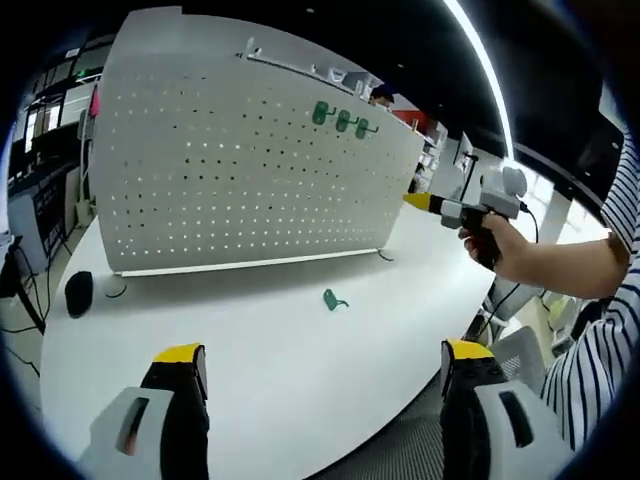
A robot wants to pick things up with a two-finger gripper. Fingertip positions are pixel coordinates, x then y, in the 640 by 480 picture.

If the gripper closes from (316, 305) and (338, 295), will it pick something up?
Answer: Yes

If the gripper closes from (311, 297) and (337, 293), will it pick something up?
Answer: Yes

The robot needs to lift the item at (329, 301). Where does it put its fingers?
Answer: [[322, 288], [340, 316]]

